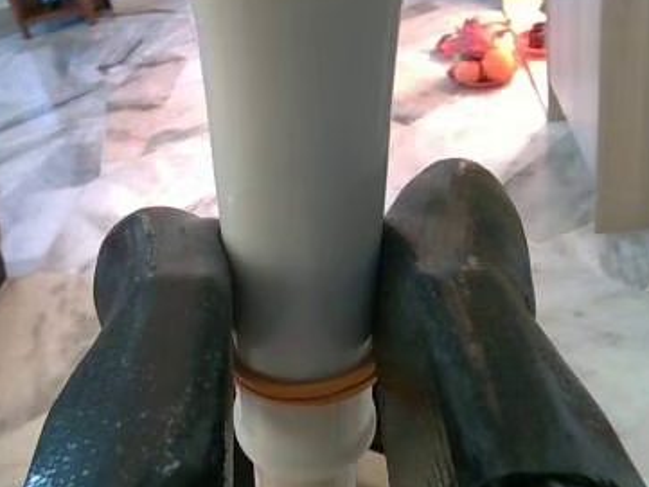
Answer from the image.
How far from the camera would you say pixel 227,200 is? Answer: 8.7 cm
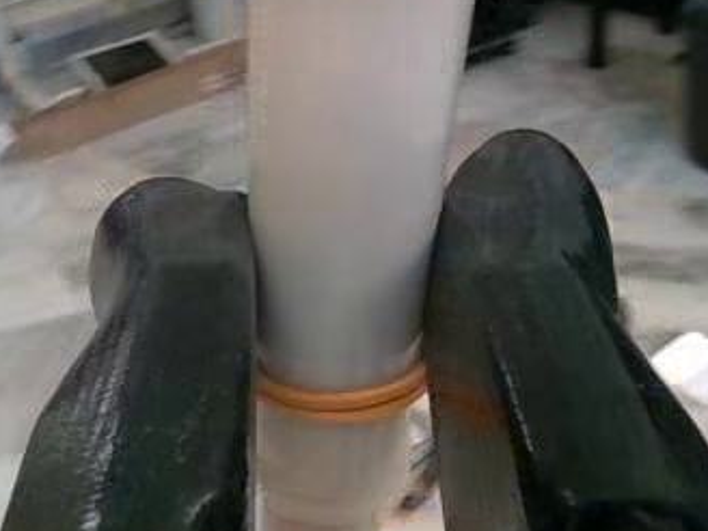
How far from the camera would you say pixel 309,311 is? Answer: 8.9 cm
